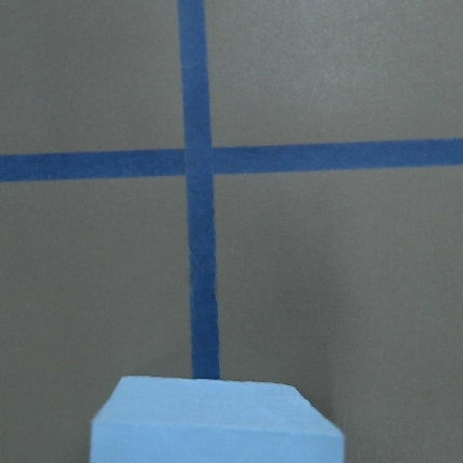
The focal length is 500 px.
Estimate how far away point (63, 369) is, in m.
0.18
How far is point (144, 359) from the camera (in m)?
0.18
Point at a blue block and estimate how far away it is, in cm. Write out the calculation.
Location: (180, 445)
Endpoints: (92, 443), (343, 443)
Apparent span = 343 − 92 = 251 px
Physical span ≈ 5.9 cm
Depth = focal length × physical span ÷ apparent span = 500 × 5.9 ÷ 251 = 11.8 cm
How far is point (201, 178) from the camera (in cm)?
18.2
